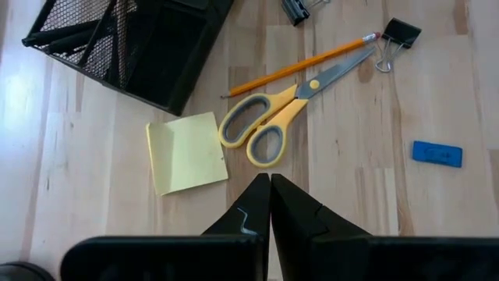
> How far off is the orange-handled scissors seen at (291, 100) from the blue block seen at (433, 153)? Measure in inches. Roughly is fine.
Looks like 6 inches.
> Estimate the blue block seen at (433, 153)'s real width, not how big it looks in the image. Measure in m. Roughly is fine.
Something like 0.02 metres.
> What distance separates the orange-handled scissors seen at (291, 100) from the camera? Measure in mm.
That's 275 millimetres.
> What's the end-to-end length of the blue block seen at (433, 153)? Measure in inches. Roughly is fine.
Approximately 2 inches.
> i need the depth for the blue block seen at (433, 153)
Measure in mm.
Roughly 252 millimetres from the viewpoint.
